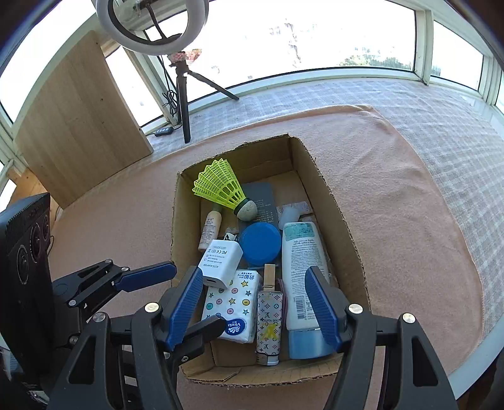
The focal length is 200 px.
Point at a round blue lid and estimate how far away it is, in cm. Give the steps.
Location: (260, 241)
Opposite edges: (254, 223), (267, 263)
Span in the image = √((267 - 254)² + (263 - 223)²) = 42 px
Physical span ≈ 4.8 cm
Distance = focal length · physical span / span in the image = 200 · 4.8 / 42 = 22.9 cm
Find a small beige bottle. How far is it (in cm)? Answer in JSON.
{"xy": [212, 222], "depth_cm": 24.3}
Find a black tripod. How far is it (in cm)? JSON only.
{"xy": [181, 66], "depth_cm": 30.9}
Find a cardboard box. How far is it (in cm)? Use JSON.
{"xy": [280, 161], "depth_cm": 26.8}
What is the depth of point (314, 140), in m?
0.308
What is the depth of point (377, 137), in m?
0.277
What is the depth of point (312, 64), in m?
0.424
